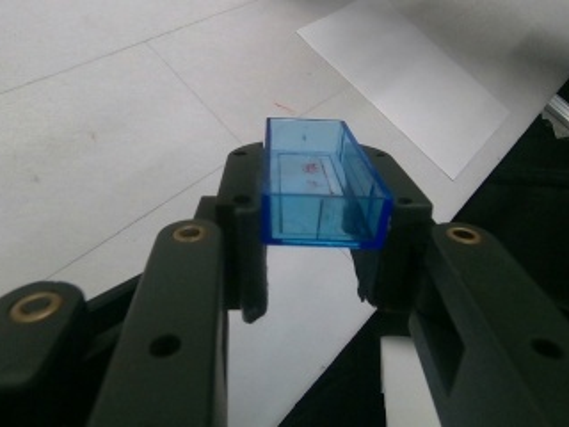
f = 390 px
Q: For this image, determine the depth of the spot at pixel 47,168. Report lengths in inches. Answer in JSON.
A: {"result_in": 6.8}
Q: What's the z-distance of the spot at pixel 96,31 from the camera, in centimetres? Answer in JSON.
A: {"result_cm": 21.7}
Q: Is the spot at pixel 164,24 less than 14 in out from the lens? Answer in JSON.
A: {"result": true}
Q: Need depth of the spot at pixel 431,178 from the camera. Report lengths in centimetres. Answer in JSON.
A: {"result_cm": 24.6}
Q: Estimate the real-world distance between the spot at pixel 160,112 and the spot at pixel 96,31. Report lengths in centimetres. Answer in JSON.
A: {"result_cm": 6.6}
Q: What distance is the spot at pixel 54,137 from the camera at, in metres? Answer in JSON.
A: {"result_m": 0.181}
